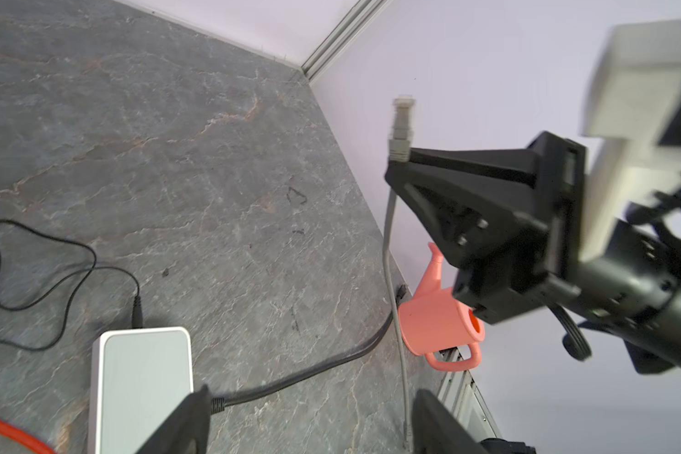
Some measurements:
Does forward motion of 7.2 centimetres put the gripper's fingertips on the far side of the point level with the switch @ (142, 392)? (yes/no) No.
In the image, does the switch @ (142, 392) appear up or down from the plug @ (401, 126)? Down.
In image coordinates, is the end effector's position left of the switch @ (142, 392)? (yes/no) No.
Someone wants to drag the plug @ (401, 126) to the switch @ (142, 392). Do they drag it right or left in the picture? Left.
